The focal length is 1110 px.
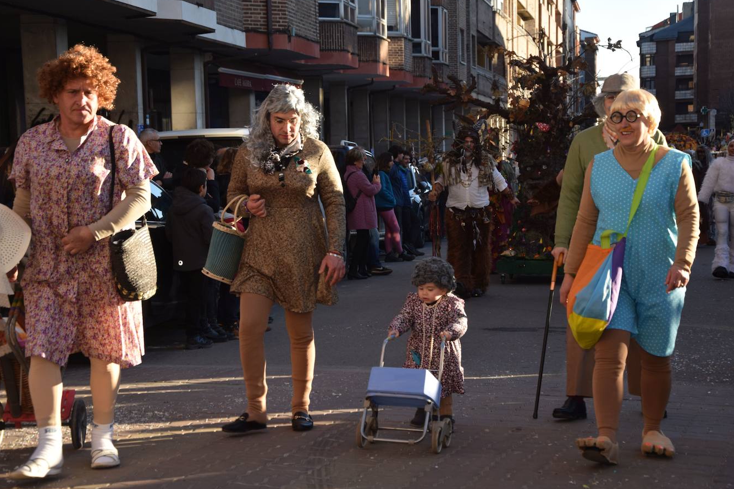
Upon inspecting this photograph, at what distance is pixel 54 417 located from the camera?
17.6ft

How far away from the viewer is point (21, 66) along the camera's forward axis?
2451 centimetres

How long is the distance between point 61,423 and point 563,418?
2822 millimetres

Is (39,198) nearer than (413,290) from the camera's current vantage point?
Yes

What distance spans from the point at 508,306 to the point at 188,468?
7361 mm

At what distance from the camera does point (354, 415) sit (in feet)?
21.8

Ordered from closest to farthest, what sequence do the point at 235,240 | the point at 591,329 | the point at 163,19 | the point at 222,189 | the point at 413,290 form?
1. the point at 591,329
2. the point at 235,240
3. the point at 222,189
4. the point at 413,290
5. the point at 163,19

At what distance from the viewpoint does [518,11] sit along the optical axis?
71.2 metres

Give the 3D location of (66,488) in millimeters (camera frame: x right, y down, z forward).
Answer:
(-1394, 1135, 5148)

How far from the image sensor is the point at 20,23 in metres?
18.7

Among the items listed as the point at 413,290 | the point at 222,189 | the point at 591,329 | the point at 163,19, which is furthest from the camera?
the point at 163,19

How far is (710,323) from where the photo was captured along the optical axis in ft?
34.9

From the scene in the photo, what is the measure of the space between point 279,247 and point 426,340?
3.18ft

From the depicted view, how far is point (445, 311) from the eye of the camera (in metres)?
6.14

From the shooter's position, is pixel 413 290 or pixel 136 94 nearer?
pixel 413 290

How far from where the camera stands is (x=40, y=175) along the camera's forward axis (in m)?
5.41

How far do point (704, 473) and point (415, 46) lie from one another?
38.6 m

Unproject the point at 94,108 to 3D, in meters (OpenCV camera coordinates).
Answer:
(-1.35, -0.68, 5.51)

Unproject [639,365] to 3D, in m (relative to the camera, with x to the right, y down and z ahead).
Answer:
(1.47, 0.65, 5.99)

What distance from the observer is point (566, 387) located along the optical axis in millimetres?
7087

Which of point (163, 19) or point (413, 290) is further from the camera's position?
point (163, 19)

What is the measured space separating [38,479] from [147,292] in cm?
104

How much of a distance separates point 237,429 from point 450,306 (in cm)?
136
